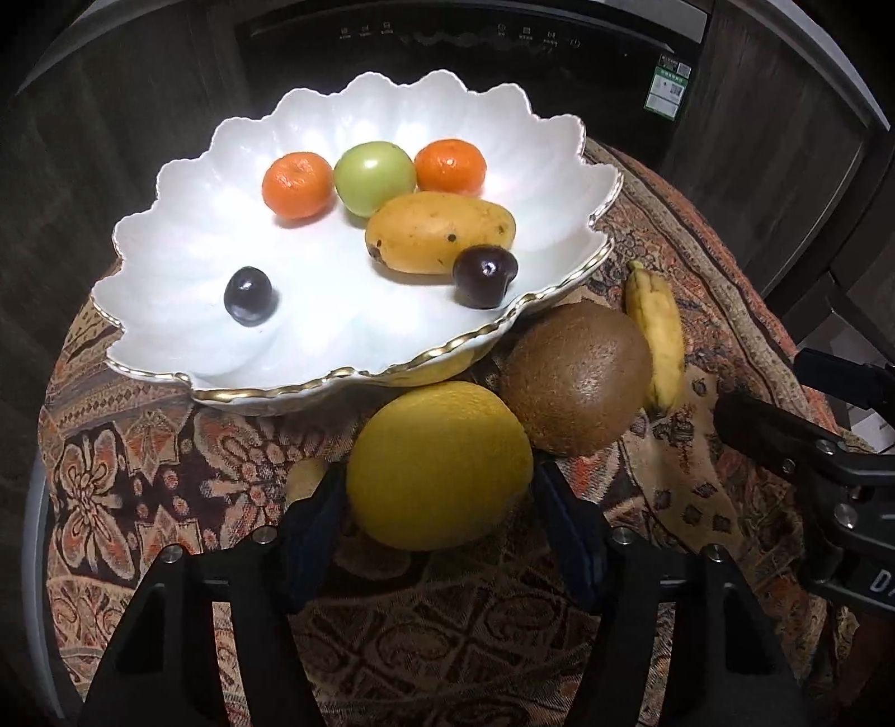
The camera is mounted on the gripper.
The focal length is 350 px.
check: width of the large yellow citrus fruit near (439,465) < 80 millimetres? Yes
For this image, determine the depth of the green apple near (374,173). Measure in millimeters. A rough figure will do. Write numbers in words. One hundred sixty millimetres
Between the short yellow banana-like fruit near (650,303) and the large yellow citrus fruit near (439,465), which is nearer the lens? The large yellow citrus fruit
Let me know the depth of the white scalloped bowl near (346,321). Measure in millimeters. A rough figure will do. Write numbers in words. One hundred sixty-two millimetres
